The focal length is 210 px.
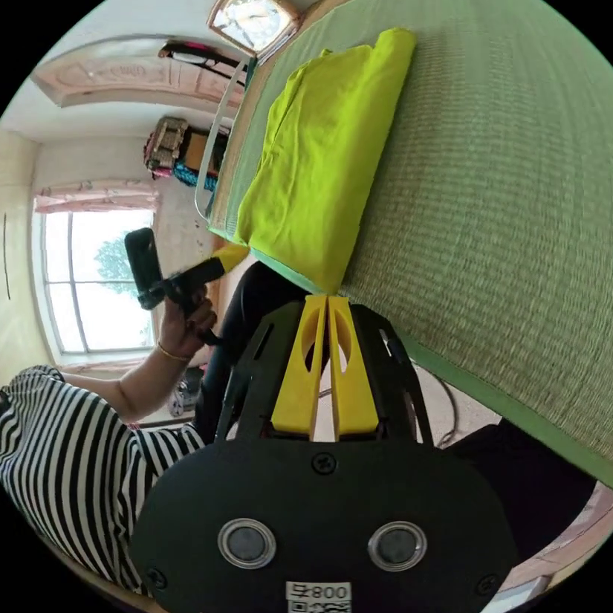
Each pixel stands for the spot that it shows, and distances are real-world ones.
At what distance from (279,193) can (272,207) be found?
0.025 m

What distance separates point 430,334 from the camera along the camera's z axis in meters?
0.143

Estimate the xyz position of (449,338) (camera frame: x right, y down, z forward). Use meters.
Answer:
(0.105, 0.024, 0.130)

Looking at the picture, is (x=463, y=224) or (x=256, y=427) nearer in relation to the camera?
(x=256, y=427)

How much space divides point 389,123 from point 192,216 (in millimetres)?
3048

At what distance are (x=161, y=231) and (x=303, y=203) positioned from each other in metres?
3.043

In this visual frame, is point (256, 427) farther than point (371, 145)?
No

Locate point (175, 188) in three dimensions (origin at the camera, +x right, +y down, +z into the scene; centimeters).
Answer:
(-174.3, -151.0, 217.4)

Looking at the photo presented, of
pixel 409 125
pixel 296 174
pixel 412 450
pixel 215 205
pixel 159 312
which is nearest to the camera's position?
pixel 412 450

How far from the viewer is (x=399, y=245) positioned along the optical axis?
6.57 inches

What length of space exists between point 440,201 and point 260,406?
0.184 m

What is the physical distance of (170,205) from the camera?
7.398 ft

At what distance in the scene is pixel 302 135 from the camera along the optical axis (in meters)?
0.232

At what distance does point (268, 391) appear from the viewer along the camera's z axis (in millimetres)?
70

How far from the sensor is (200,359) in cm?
327.2

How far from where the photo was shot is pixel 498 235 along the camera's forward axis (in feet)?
0.324

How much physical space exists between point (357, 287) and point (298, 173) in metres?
0.177

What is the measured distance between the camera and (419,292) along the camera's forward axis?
0.500 ft

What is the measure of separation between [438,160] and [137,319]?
3841 millimetres

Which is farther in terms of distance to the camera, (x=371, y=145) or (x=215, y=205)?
(x=215, y=205)

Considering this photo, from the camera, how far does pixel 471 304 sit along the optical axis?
0.387 feet

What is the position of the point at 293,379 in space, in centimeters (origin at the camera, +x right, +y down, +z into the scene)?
(-0.5, 2.7, 7.4)

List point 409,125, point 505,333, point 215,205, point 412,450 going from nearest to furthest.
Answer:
point 412,450, point 505,333, point 409,125, point 215,205
